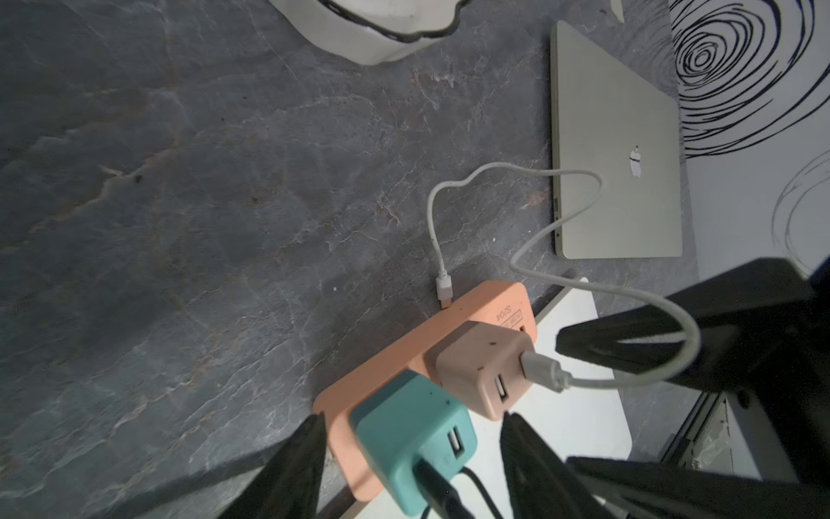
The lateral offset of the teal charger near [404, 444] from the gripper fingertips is 0.1 in left.
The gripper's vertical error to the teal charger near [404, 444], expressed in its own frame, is 0.8 in down.
